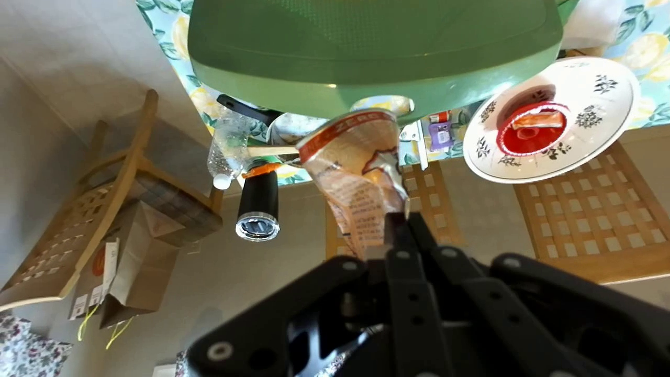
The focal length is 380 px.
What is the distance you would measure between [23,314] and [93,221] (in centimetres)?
46.2

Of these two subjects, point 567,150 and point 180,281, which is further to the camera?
point 180,281

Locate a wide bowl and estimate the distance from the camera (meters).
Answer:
[610,97], 0.769 meters

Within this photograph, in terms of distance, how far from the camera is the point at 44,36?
145.9 cm

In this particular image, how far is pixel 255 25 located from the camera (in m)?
0.260

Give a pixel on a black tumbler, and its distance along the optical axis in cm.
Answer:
(258, 198), 84.5 cm

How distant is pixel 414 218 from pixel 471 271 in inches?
1.74

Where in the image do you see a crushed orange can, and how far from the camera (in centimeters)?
(361,178), 16.7 centimeters

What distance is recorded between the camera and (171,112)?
5.802 feet

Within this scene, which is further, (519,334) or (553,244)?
(553,244)

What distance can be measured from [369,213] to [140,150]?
1.513 meters

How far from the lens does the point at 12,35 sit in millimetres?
1449

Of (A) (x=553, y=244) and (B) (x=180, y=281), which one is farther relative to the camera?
(B) (x=180, y=281)

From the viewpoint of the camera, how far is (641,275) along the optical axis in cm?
104.2

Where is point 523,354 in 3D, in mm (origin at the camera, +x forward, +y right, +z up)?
(76, 36, -32)

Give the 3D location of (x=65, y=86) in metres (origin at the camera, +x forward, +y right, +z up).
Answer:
(1.630, -1.157, 0.447)

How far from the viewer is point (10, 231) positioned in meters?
1.408

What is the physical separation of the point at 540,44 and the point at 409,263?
22.5 cm

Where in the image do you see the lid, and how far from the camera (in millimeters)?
(371,57), 237 millimeters

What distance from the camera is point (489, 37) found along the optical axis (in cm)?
25.5

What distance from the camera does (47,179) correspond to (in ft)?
5.305
